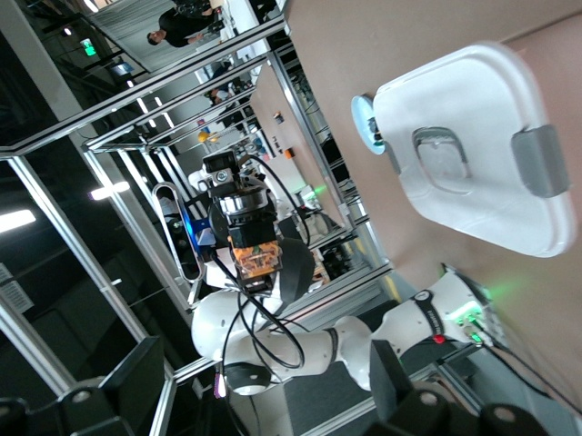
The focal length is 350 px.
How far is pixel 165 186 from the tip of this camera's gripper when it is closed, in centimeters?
28.7

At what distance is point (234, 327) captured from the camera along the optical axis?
2.251 ft

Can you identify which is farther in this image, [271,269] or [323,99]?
[323,99]

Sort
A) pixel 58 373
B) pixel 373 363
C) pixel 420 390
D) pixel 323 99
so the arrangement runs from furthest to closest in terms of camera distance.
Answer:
pixel 323 99
pixel 58 373
pixel 373 363
pixel 420 390

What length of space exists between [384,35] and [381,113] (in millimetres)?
287

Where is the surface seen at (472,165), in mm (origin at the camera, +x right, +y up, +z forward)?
(209, 63, 407)

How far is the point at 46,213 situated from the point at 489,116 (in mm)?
1608

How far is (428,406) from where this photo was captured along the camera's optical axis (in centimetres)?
10.1

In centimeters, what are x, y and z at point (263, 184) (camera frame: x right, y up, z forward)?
(-3.1, 3.6, 36.8)

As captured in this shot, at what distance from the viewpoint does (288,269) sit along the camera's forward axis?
475 mm

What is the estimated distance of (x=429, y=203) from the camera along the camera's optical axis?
0.561m

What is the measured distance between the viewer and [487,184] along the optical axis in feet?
1.303

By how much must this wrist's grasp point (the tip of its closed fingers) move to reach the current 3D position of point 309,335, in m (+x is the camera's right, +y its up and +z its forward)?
(0.055, -0.253, 0.780)

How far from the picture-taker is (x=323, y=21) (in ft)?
3.321

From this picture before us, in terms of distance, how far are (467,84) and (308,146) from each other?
2057 millimetres

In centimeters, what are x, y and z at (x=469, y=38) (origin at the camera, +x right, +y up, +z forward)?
(26.5, 27.2, 52.4)

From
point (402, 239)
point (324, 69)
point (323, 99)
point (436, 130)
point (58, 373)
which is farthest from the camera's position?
point (323, 99)

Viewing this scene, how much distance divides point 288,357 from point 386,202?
2.262 feet

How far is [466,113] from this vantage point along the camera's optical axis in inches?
14.69

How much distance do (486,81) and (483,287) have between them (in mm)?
692

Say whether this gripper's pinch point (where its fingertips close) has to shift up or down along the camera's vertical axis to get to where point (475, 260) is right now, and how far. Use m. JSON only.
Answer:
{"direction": "down", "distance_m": 0.039}

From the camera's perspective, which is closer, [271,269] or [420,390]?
[420,390]

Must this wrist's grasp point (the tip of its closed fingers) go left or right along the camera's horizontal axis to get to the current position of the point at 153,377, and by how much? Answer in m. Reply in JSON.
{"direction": "left", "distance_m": 0.045}

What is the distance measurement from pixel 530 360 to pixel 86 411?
3.266 feet

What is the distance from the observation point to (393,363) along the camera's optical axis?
125 millimetres

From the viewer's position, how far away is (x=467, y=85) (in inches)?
13.80

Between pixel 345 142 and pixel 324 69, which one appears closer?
pixel 324 69
